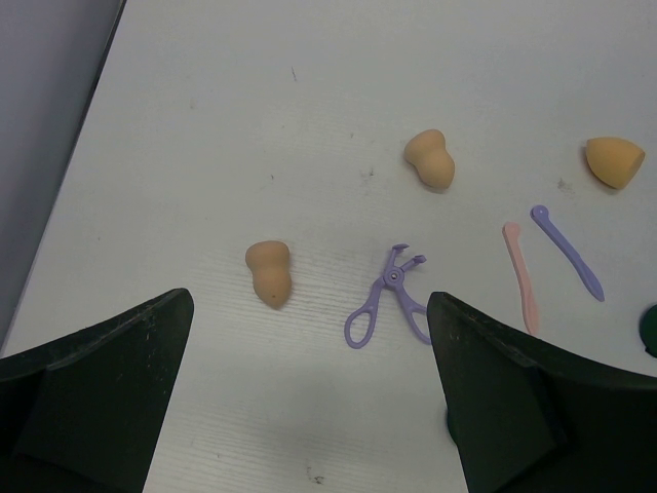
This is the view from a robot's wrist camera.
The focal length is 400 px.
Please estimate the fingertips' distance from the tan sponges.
0.190 m.

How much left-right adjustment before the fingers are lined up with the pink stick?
Right 0.187 m.

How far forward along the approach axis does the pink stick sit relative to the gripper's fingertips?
0.136 m.

